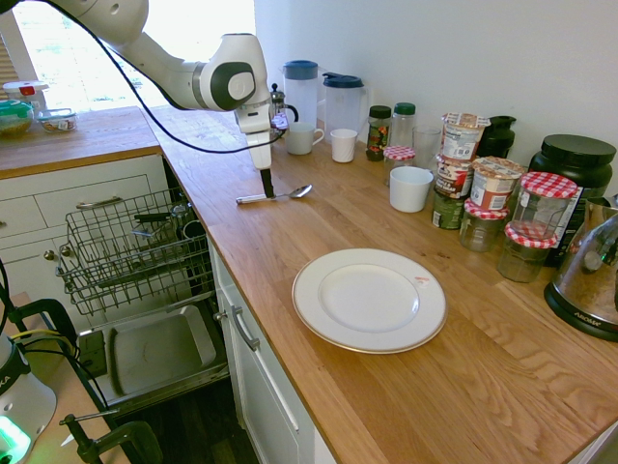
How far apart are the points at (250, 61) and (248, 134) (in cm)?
13.9
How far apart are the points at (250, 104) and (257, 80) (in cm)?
5.0
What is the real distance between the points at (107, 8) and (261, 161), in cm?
36.9
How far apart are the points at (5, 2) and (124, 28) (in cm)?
16.1
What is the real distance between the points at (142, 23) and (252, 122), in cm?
26.6
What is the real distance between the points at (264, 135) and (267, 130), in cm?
1.6
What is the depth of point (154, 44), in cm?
66.1
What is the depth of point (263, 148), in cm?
76.5
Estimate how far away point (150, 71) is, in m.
0.670
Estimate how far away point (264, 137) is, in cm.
76.0
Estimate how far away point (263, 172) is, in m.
0.836
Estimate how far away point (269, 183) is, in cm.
86.0
